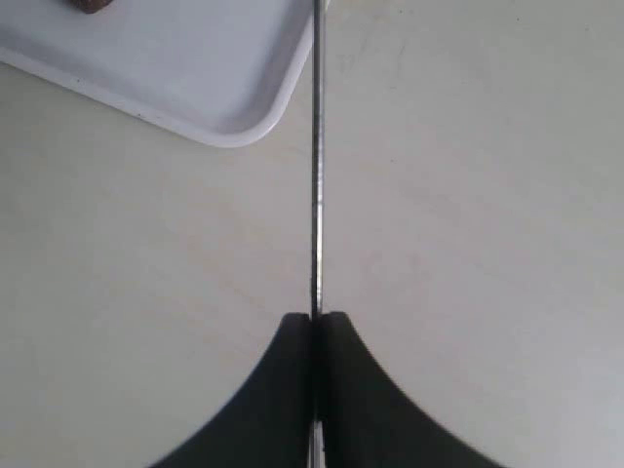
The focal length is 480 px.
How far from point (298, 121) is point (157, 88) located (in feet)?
0.238

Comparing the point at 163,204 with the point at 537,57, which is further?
the point at 537,57

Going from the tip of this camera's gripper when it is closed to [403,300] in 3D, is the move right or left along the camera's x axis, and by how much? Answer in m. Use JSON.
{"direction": "right", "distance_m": 0.046}

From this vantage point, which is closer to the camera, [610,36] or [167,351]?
[167,351]

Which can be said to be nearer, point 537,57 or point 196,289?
point 196,289

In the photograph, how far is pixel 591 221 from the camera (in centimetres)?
26.2

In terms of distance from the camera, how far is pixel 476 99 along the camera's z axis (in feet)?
0.856

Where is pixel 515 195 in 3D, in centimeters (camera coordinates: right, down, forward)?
(11.0, -1.1, 25.9)

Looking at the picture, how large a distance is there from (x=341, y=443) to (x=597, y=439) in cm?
25.0

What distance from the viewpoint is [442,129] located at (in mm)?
258

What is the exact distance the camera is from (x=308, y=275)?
9.60 inches

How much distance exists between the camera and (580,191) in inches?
10.36

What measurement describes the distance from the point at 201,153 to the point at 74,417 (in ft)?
0.454

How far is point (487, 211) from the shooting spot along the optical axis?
0.842 feet

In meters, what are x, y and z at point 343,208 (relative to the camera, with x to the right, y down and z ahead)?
(0.017, -0.004, 0.249)

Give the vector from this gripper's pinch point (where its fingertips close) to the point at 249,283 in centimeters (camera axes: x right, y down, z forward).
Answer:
(-3.2, 0.0, 12.0)

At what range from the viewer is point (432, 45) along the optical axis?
10.26 inches

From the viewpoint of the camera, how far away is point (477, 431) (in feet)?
0.810

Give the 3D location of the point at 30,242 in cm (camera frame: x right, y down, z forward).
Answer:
(-13.3, 1.3, 23.1)

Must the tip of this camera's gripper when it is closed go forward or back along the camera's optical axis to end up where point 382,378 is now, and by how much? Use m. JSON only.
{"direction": "back", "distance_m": 0.035}

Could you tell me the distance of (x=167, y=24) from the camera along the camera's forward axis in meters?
0.245

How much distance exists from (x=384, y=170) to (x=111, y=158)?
0.138 metres

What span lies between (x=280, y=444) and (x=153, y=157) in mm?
199

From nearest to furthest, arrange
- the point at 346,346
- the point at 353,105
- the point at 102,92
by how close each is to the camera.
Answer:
the point at 346,346
the point at 102,92
the point at 353,105

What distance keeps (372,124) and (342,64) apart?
3.5 cm

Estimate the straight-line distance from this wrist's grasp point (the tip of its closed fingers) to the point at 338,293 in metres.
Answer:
0.126

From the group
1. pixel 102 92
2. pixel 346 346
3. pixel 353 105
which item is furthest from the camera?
pixel 353 105
